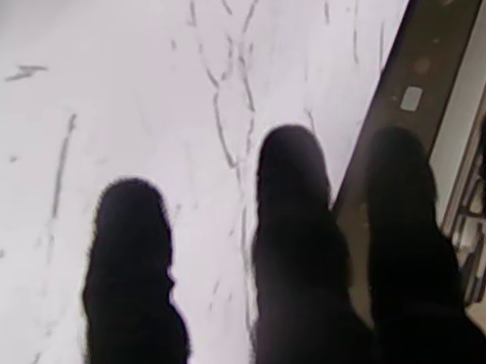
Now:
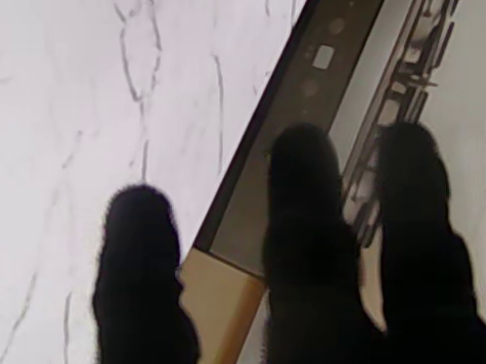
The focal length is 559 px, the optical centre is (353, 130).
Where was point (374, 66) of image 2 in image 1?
[467, 104]
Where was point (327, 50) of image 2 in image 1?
[415, 91]
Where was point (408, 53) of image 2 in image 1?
out of view
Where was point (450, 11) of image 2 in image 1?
out of view
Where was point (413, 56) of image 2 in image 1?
out of view
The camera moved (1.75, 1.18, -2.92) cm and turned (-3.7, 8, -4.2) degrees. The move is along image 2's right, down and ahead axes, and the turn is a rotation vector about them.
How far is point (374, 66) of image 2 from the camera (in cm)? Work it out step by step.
Match in image 1: (467, 104)
Lens distortion: small
Without the rotation = (467, 104) rotated by (3.7, -8, 4.2) degrees = (391, 74)
Disparity in x = 391 - 374 = 17 px
Pixels from centre = 391 - 353 = 38 px
Depth = (focal length * move right - pixels from centre * move ahead) / disparity = (559 * 1.75 - 38 * (-2.92)) / 17 = (978.25 - (-110.96)) / 17 = 1089.21 / 17 = 64.1 cm
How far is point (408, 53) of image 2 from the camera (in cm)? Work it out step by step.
Match in image 1: out of view, so can't triangulate
Estimated depth ≈ 64.2 cm
